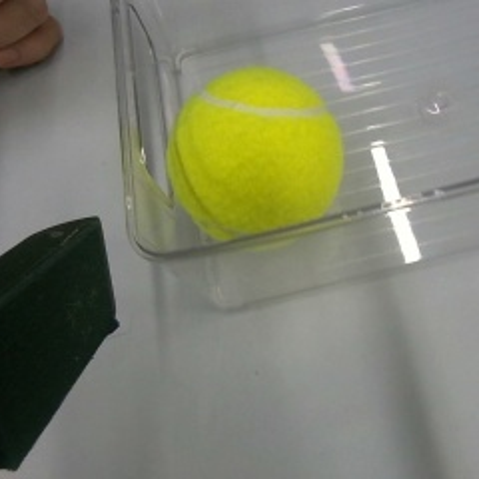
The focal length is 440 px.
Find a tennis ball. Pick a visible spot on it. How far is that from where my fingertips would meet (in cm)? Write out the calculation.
Where the fingertips would meet: at (328, 264), depth ≈ 11.2 cm
Tennis ball: at (256, 140), depth ≈ 13.9 cm
Ahead = object depth - fingertip depth = 13.9 - 11.2 = 2.7 cm
Right of the fingertips ≈ -2.1 cm
Down from the fingertips ≈ -3.8 cm
Total distance = sqrt(ahead^2 + right^2 + down^2) = sqrt(2.7^2 + (-2.1)^2 + (-3.8)^2) = 5.1 cm
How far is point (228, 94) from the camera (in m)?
0.145
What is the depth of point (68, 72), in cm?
24.9
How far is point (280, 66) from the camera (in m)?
0.237
